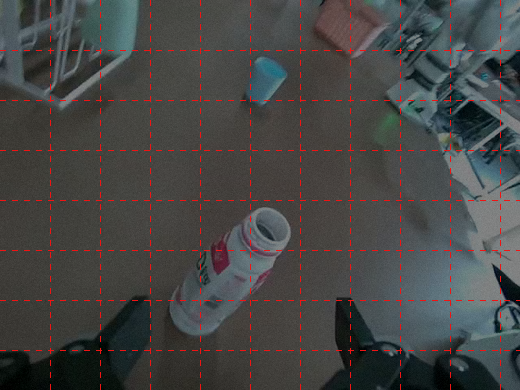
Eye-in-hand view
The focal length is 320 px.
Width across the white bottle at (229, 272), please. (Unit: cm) Something like 5.9 centimeters.
